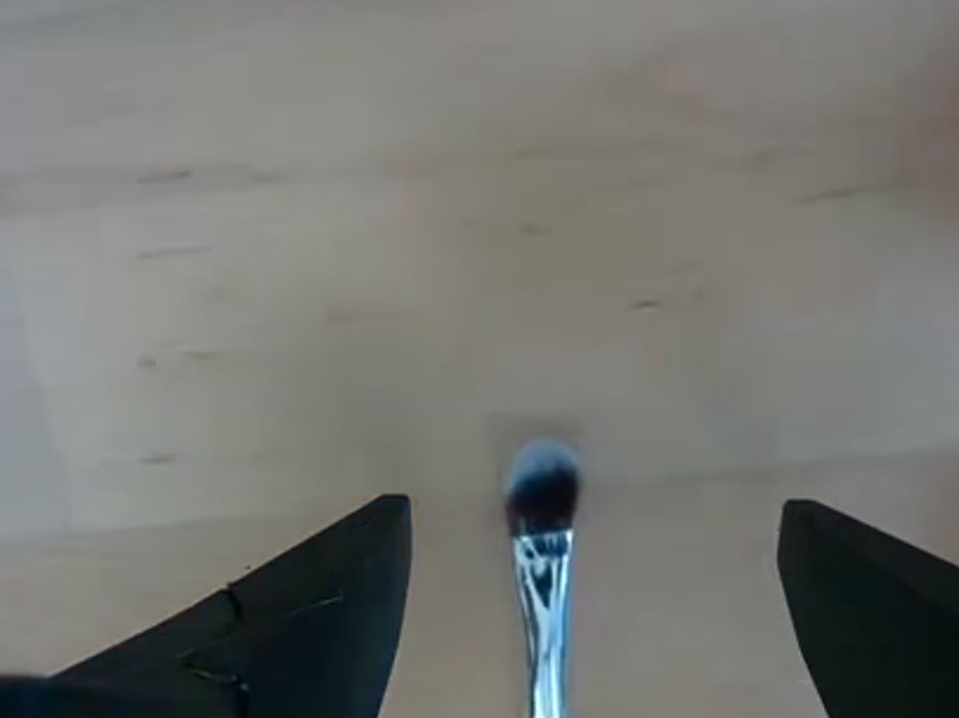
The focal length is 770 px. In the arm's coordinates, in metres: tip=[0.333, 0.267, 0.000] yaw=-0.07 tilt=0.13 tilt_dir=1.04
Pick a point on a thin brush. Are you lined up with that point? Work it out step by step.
Thin brush: at (544, 468)
Going straight down, the gripper lands at: (588, 518)
Offset right in the picture ~ -0.007 m
Offset up in the picture ~ 0.009 m
Picture right, in the arm's axes = (cos(yaw), sin(yaw)) = (cos(-0.07), sin(-0.07)) = (0.998, -0.070)
Picture up, in the arm's axes = (-sin(yaw), cos(yaw)) = (0.070, 0.998)
Move = offset right * picture right + offset up * picture up = -0.007 * (0.998, -0.070) + 0.009 * (0.070, 0.998) = (-0.006, 0.009) m
Target = tip + move = (0.333, 0.267) + (-0.006, 0.009) = (0.327, 0.276) m
Length of the move = sqrt((-0.006)**2 + 0.009**2) = 0.011 m
Lined up (within 0.02 m)? 0.011 < 0.02, so yes
